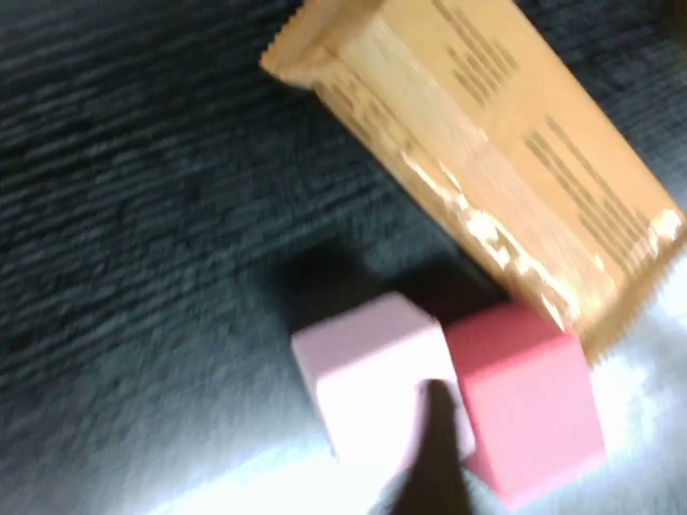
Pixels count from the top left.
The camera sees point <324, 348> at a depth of 17.5 cm.
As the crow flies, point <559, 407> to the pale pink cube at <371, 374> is 5.7 cm.
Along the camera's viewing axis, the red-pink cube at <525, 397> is 17.9 cm out.
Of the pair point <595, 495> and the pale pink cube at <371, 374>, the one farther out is point <595, 495>.
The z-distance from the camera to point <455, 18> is 18.2 cm.
